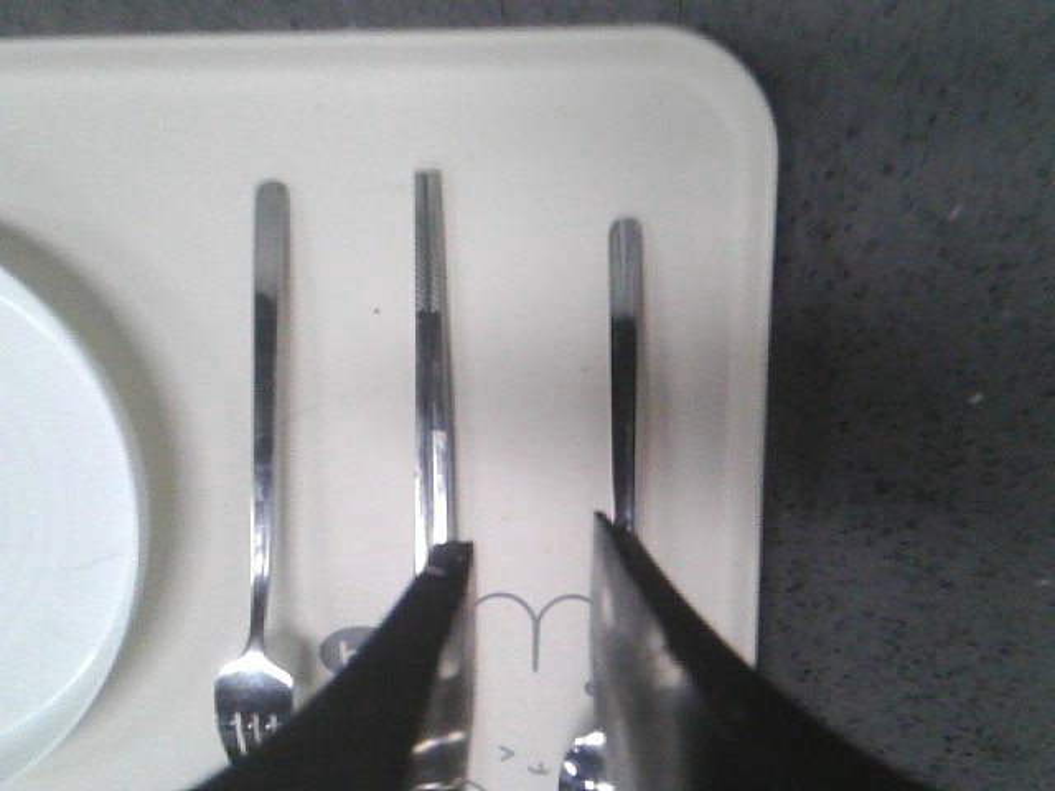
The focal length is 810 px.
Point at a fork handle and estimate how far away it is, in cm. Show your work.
Pixel: (272, 198)
Edge pixels: (265, 613), (272, 182)
Span in the image = √((272 − 265)² + (613 − 182)²) = 431 px
Physical span ≈ 13.0 cm
Depth = focal length × physical span / span in the image = 810 × 13.0 / 431 = 24.4 cm
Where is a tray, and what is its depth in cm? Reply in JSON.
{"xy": [140, 140], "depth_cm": 24.7}
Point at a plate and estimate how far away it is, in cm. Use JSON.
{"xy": [68, 482], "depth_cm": 25.0}
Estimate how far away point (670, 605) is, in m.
0.091
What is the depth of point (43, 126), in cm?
24.9
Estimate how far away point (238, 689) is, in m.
0.237
